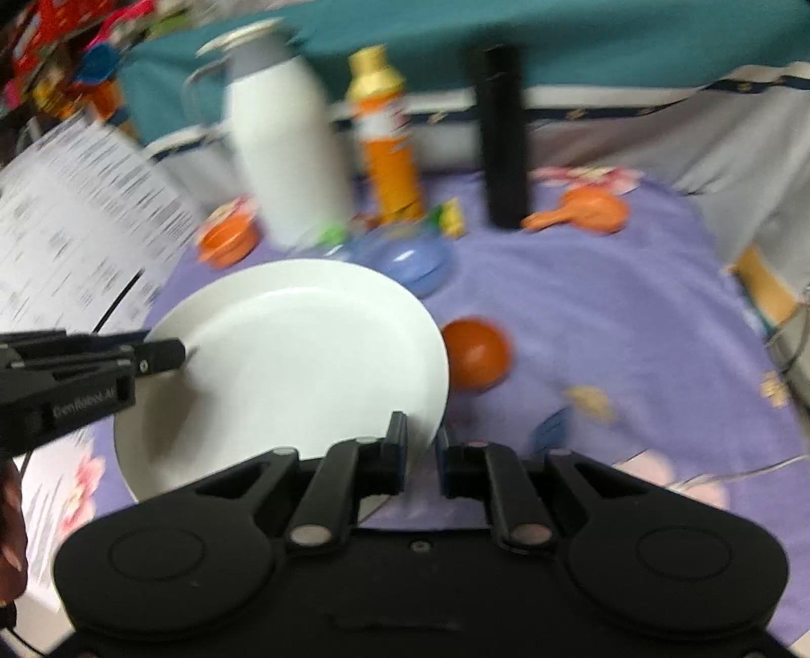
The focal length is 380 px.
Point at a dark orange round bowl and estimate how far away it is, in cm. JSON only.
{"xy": [479, 353], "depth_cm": 32.2}
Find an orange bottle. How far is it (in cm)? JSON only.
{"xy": [375, 94], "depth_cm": 32.8}
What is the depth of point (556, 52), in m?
0.31
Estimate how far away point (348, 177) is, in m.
0.51
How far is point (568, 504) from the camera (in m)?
0.07
